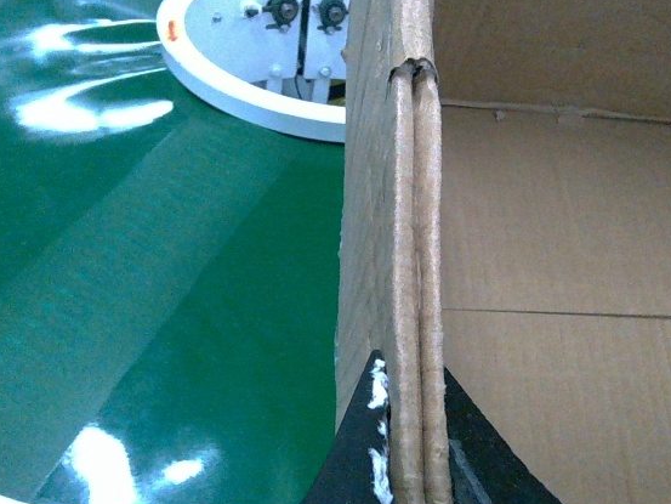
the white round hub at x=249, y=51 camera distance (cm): 82
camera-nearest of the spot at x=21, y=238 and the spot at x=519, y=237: spot at x=519, y=237
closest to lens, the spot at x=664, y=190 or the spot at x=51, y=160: spot at x=664, y=190
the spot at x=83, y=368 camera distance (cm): 44
